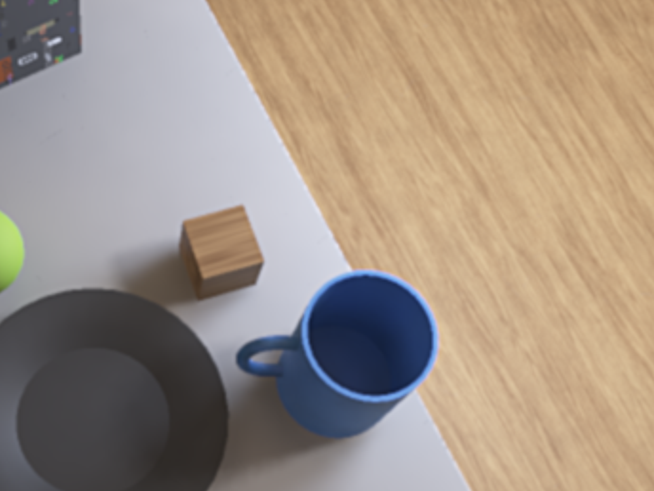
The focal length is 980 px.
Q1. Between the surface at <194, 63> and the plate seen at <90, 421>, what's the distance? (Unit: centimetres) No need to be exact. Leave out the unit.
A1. 31

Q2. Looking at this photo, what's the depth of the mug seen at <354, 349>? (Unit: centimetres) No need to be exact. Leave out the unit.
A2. 74

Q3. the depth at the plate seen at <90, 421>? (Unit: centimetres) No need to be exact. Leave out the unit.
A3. 68

